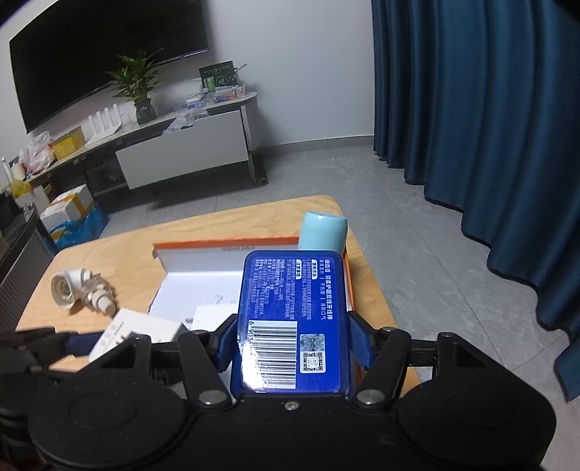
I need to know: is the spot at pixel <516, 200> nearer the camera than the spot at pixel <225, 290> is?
nope
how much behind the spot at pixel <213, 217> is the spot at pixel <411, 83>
19.9 inches
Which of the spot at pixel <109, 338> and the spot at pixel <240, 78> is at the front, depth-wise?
the spot at pixel <109, 338>
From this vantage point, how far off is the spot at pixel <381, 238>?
35.5 inches
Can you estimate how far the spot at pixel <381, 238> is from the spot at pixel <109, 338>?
34.3 inches
